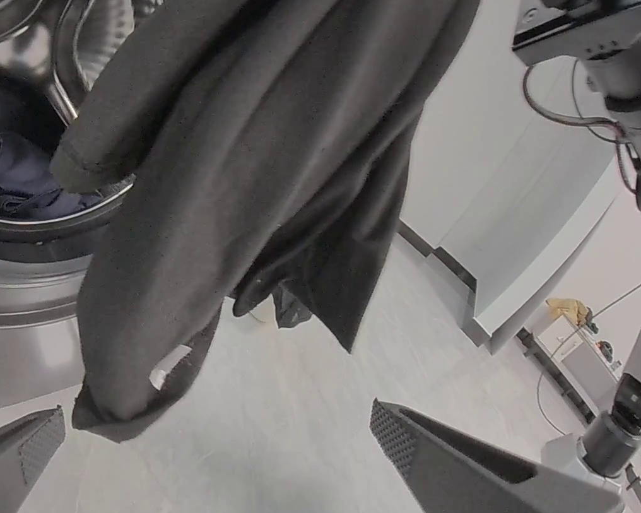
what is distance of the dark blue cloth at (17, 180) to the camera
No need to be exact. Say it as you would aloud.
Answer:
Twenty-eight centimetres.
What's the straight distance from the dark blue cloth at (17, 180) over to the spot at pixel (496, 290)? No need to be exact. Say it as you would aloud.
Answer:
Two hundred seventeen centimetres.
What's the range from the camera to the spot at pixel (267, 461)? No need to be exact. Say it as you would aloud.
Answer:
Fifty-nine centimetres.
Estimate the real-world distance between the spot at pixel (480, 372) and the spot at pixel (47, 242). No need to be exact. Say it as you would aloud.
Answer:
One hundred eighty-five centimetres.
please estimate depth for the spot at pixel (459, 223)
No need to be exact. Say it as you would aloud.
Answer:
Two hundred fifty centimetres.
